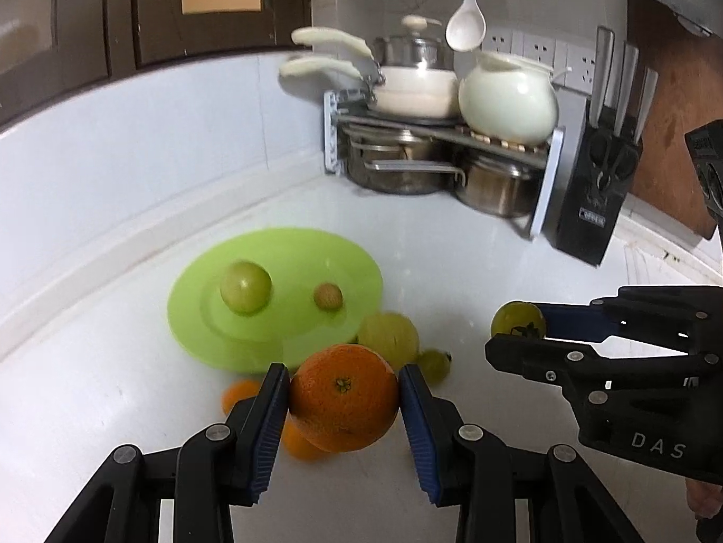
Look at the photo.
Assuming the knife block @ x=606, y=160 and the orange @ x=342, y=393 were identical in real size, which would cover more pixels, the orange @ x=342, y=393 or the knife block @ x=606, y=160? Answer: The orange.
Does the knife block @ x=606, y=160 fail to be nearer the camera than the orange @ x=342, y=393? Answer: Yes.
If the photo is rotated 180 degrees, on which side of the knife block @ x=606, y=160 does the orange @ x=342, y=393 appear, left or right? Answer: Right.
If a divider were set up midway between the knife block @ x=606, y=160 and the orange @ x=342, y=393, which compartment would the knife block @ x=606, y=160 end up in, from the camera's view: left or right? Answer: Right.
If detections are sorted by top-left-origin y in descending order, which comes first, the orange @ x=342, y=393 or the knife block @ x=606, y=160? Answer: The orange.
